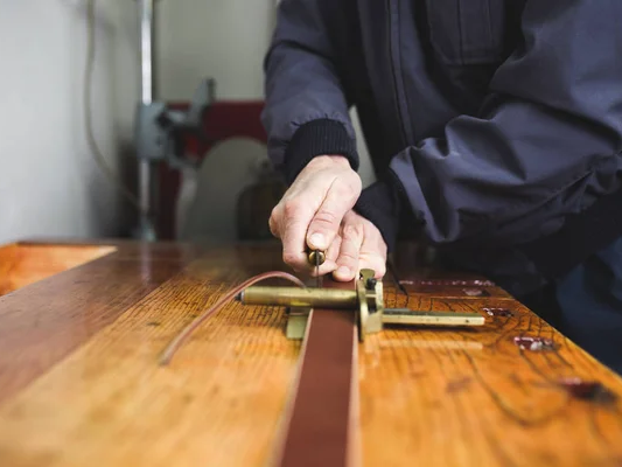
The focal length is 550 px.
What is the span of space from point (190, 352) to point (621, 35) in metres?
0.55

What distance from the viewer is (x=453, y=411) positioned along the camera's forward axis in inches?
14.6

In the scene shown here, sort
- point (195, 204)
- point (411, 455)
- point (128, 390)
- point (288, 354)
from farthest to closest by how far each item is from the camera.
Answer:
point (195, 204)
point (288, 354)
point (128, 390)
point (411, 455)

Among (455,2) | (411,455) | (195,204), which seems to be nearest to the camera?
(411,455)

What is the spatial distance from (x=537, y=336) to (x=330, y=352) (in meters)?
0.21

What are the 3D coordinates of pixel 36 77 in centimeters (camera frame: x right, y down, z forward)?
(-56, -32, 115)

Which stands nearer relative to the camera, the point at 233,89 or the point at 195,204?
the point at 195,204

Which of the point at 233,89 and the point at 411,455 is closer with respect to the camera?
the point at 411,455

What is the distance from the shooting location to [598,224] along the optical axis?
0.75 m

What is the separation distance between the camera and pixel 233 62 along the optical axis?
175cm

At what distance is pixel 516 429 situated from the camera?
1.14 feet

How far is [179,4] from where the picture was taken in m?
1.73

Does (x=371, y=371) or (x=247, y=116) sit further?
(x=247, y=116)

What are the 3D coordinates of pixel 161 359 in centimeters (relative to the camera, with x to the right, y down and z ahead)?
(-12, 10, 45)

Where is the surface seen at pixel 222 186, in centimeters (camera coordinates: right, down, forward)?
(-22, -12, 136)

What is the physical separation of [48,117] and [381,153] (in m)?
0.72

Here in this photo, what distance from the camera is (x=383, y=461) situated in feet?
1.02

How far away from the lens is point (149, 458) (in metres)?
0.31

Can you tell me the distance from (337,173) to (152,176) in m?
0.91

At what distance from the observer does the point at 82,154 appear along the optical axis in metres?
1.36

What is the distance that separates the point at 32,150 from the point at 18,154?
6cm

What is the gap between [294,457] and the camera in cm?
30

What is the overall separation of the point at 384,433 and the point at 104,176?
4.27ft
